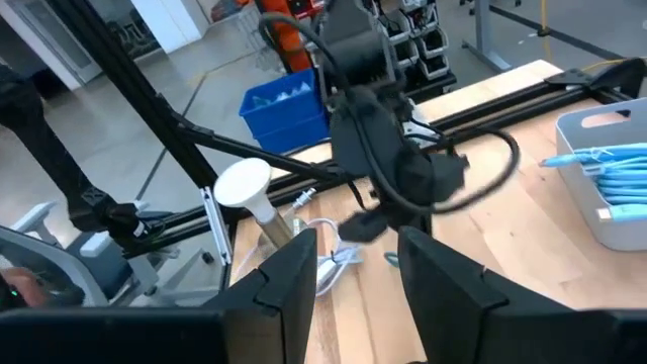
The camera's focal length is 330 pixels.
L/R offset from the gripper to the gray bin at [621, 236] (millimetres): right by 326
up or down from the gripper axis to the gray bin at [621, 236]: down
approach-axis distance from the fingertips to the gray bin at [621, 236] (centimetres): 23
